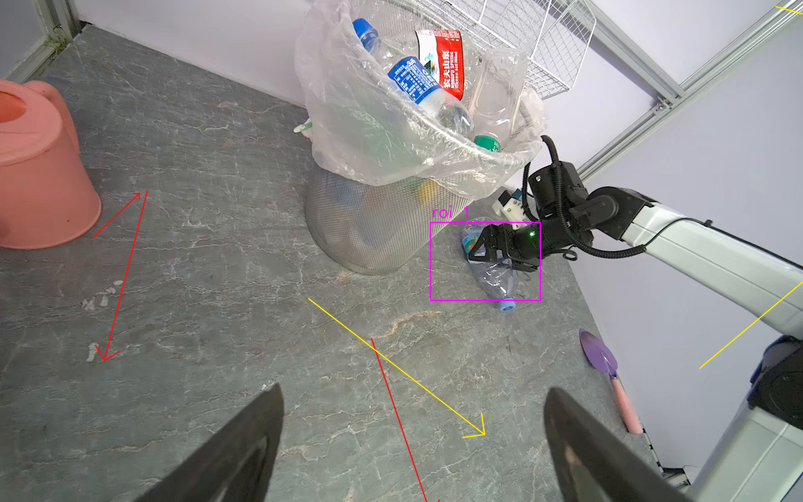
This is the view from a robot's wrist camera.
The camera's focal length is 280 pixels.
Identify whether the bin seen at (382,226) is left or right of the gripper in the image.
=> From what I can see, left.
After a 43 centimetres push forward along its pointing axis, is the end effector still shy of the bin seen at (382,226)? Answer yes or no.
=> No
